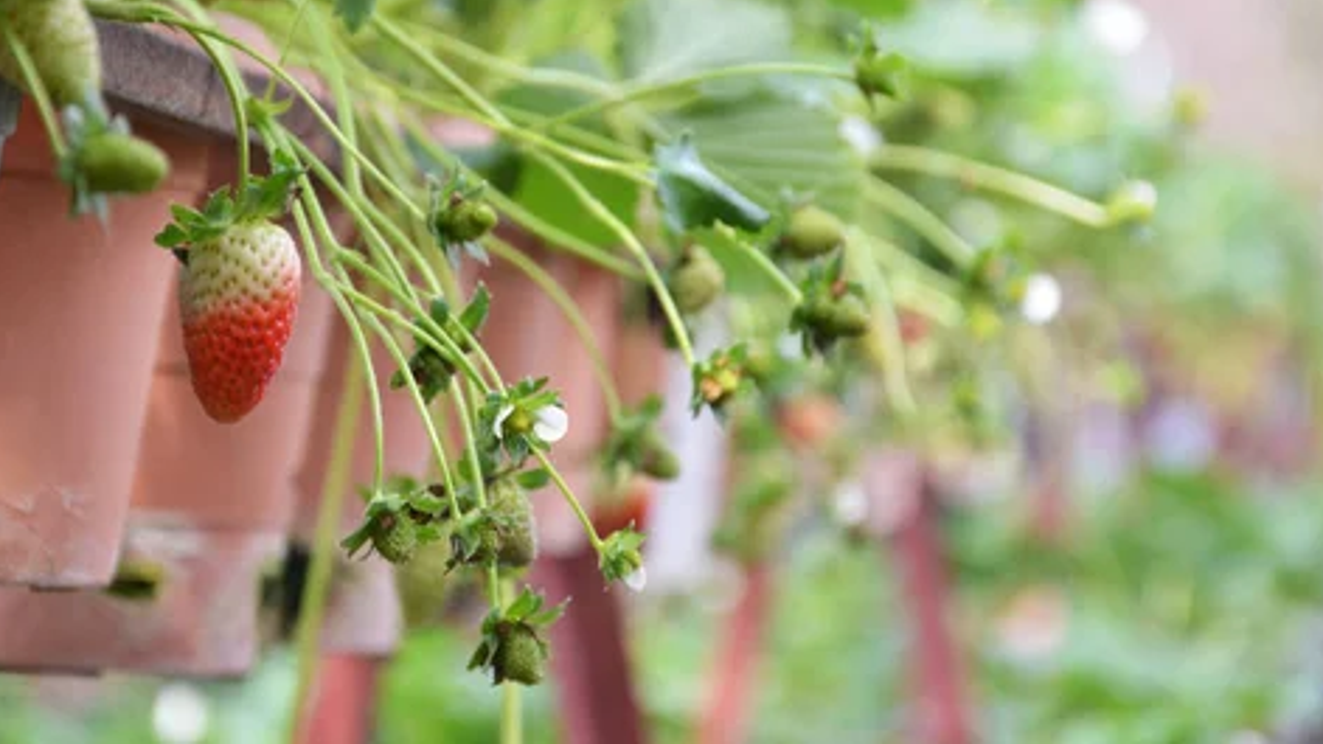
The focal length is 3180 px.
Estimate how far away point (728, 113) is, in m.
0.79
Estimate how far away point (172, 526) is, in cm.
73.1
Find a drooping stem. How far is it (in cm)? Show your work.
Location: (990, 181)
Endpoints: (877, 150), (1110, 223)
Apparent span = sqrt((1110 - 877)^2 + (223 - 150)^2) = 244 px
True span ≈ 7.1 cm
Distance from the camera = focal length * true span / apparent span = 3180 * 7.1 / 244 = 92.5 cm
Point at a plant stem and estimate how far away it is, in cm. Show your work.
Location: (700, 80)
Endpoints: (546, 122), (852, 77)
Apparent span = sqrt((852 - 546)^2 + (122 - 77)^2) = 309 px
True span ≈ 6.9 cm
Distance from the camera = focal length * true span / apparent span = 3180 * 6.9 / 309 = 71.0 cm
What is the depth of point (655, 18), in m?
0.86
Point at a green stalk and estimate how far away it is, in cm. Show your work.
Location: (324, 546)
Endpoints: (296, 739), (360, 335)
Apparent span = sqrt((360 - 296)^2 + (739 - 335)^2) = 409 px
True span ≈ 10.1 cm
Distance from the camera = focal length * true span / apparent span = 3180 * 10.1 / 409 = 78.5 cm
